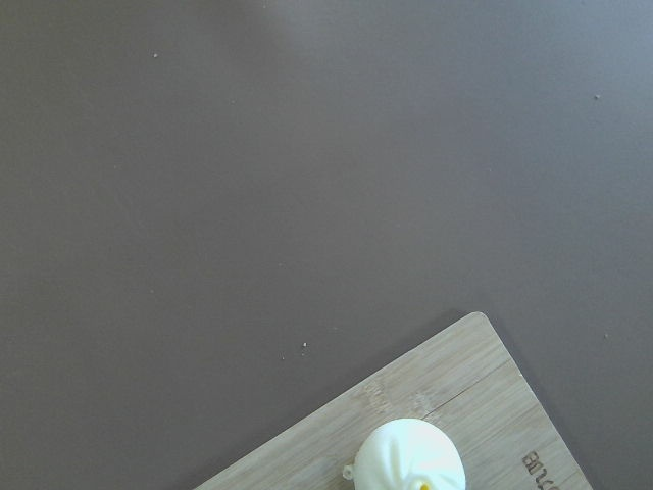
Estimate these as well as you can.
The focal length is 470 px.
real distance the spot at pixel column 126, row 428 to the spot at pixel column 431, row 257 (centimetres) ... 21
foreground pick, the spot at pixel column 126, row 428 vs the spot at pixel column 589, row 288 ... spot at pixel column 126, row 428
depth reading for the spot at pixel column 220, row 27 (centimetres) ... 33
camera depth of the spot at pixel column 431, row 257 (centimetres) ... 31
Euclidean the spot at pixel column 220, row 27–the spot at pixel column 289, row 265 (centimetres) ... 17
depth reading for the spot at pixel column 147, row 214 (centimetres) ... 30
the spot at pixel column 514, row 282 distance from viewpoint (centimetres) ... 32
